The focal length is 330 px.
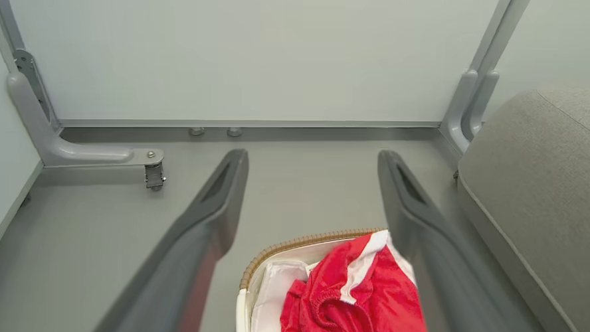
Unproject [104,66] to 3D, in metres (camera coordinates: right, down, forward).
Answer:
(-0.407, -0.215, 0.696)

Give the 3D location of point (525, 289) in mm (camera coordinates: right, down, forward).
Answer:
(403, 217, 541)

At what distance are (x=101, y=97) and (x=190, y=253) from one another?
31.58 inches

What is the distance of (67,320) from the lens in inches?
20.31

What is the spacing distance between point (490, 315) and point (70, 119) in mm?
914

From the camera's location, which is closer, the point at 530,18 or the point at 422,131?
the point at 530,18

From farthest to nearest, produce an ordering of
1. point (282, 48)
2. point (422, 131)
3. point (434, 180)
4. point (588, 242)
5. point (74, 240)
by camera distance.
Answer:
point (422, 131), point (434, 180), point (282, 48), point (74, 240), point (588, 242)

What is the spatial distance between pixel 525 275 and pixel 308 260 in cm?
37.7

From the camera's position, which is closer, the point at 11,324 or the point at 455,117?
the point at 11,324

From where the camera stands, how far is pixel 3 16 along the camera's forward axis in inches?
23.39

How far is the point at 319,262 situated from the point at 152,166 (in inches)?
17.20

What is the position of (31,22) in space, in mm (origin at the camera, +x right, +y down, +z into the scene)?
(-512, -279, 619)

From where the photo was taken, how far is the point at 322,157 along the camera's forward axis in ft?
2.919

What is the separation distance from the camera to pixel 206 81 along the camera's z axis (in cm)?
75.2

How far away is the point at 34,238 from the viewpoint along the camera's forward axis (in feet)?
2.043

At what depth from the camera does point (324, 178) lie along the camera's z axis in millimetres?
824

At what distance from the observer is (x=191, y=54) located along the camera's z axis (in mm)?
706

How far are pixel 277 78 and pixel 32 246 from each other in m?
0.606

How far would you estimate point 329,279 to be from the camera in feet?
1.573

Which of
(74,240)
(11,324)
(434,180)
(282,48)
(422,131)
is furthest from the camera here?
(422,131)

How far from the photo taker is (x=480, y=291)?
6.3 cm

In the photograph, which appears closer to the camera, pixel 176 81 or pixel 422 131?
pixel 176 81

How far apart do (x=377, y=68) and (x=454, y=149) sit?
32.0cm
